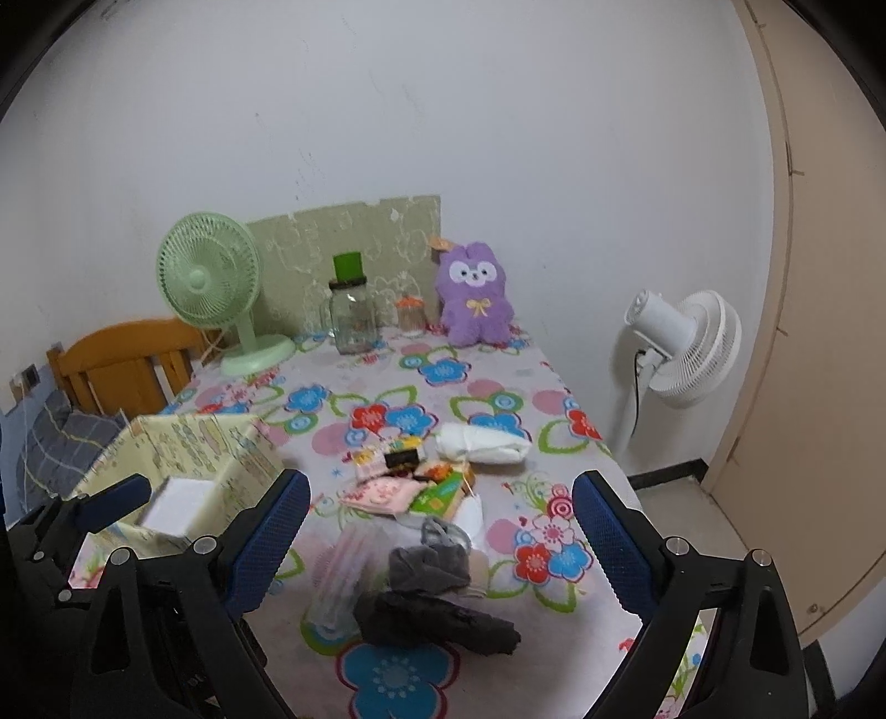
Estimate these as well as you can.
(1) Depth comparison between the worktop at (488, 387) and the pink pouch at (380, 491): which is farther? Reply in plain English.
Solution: The worktop is further.
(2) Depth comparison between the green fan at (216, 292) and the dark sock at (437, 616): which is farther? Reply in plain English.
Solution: The green fan is further.
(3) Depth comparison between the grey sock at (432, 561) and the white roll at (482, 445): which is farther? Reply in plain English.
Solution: The white roll is further.
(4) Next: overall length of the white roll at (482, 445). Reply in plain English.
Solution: Approximately 8.4 cm.
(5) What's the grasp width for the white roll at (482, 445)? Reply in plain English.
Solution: Maybe 3.3 cm.
